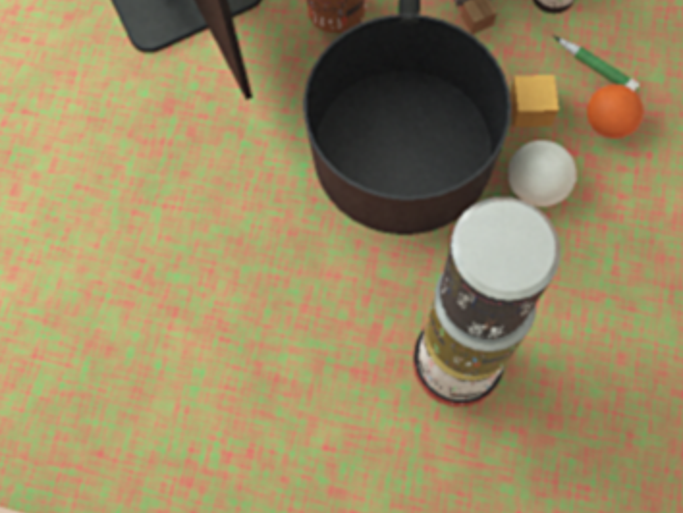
the marker @ (x=599, y=64) distance from lens - 40.3 inches
measured distance the ball @ (x=541, y=174) to the block @ (x=533, y=101) - 3.7 inches
lens-to-block @ (x=533, y=101) distance - 38.8 inches
the pot @ (x=406, y=107) depth (from camera) - 40.5 inches
distance camera to the spot at pixel (x=170, y=26) - 41.7 inches
the marker @ (x=599, y=64) / the spot at pixel (x=541, y=8) distance - 3.8 inches
the ball @ (x=541, y=174) depth value - 36.9 inches
the spot at pixel (x=261, y=12) observed depth - 42.2 inches
